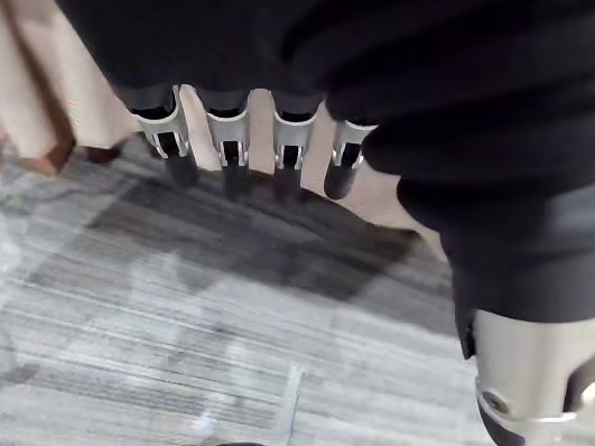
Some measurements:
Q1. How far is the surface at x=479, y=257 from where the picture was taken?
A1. 6.1 cm.

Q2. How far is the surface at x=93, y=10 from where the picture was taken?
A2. 6.5 cm.

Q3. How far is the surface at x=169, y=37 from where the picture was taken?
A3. 6.8 cm.

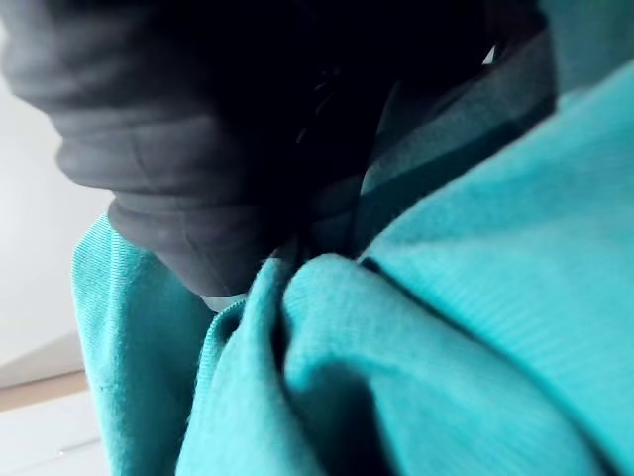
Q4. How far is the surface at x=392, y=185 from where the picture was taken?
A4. 7.8 cm.

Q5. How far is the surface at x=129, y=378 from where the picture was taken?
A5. 8.1 cm.

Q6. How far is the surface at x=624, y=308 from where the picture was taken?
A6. 3.5 cm.

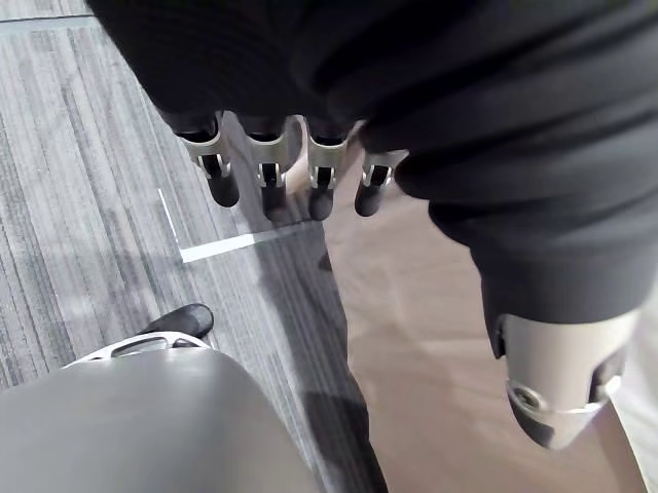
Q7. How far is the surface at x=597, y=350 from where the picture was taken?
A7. 6.5 cm.

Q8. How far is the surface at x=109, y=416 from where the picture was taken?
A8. 13.3 cm.

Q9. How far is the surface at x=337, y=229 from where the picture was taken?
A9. 49.1 cm.

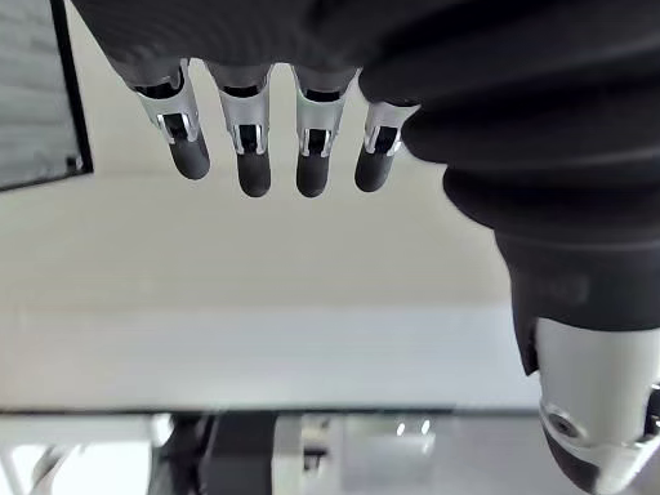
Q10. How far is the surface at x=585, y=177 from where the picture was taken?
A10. 6.0 cm.

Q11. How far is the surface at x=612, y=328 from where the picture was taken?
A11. 7.9 cm.

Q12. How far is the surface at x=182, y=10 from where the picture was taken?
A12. 6.1 cm.

